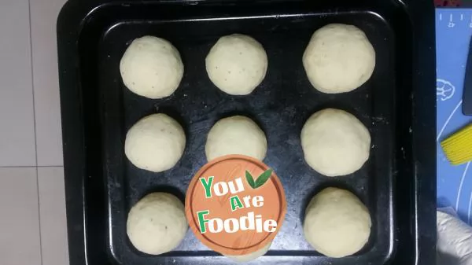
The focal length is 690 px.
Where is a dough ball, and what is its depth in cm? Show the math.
Position in the image: (338, 58)
Edges: (307, 75), (369, 42)
Apparent size = √((369 − 307)² + (75 − 42)²) = 70 px
True size ≈ 6.6 cm
Depth = focal length × true size ÷ apparent size = 690 × 6.6 ÷ 70 = 65.1 cm
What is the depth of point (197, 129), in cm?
69.4
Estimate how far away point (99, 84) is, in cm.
69.8
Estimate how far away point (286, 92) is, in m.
0.69
